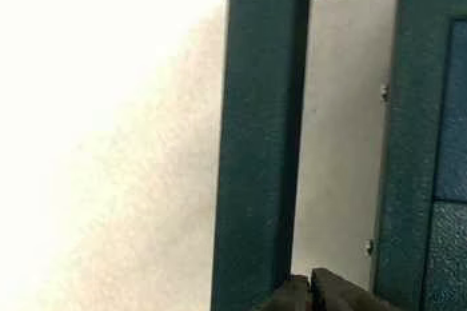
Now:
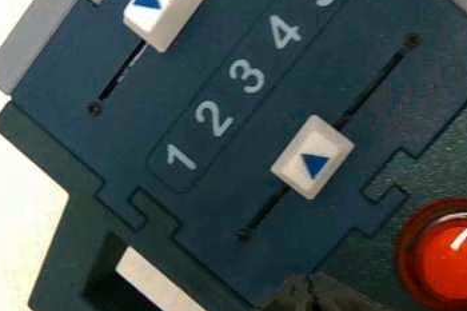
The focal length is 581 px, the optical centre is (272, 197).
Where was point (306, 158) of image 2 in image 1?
moved
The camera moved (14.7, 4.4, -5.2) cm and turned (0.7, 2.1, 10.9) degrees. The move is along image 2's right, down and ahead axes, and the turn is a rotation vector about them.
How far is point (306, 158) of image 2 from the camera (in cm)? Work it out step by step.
In image 1: it moved, so can't triangulate
Depth by eye ≈ 14.9 cm
